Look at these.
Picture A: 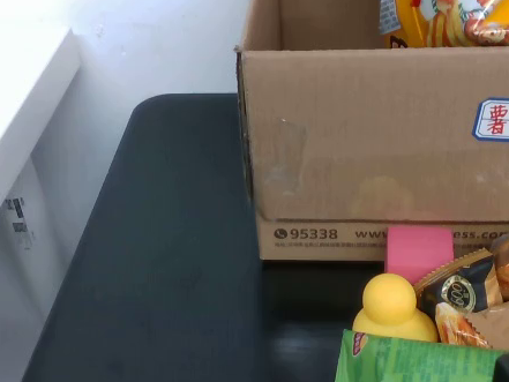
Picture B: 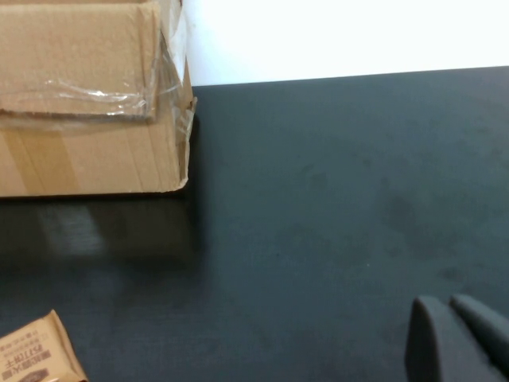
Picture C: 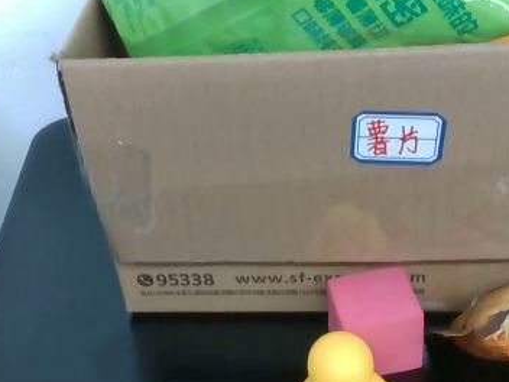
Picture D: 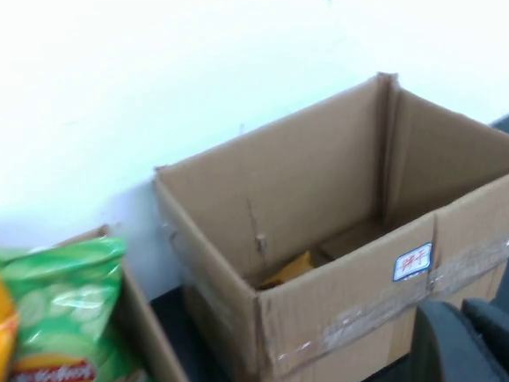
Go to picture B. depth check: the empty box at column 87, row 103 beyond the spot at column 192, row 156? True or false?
False
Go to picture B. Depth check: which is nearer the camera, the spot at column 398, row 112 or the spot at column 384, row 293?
spot at column 384, row 293
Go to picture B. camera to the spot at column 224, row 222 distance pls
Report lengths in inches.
17.5
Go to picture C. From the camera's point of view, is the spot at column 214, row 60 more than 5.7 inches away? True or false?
True
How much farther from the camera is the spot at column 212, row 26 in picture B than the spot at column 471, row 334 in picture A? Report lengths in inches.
9.9
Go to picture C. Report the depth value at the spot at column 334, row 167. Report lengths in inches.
14.8
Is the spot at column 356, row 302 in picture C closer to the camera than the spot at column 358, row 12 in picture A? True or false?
True
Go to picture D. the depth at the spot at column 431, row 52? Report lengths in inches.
25.4
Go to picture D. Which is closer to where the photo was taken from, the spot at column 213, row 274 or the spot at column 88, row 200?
spot at column 213, row 274
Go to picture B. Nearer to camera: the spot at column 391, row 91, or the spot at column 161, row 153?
spot at column 161, row 153
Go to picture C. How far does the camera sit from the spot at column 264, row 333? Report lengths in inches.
17.1
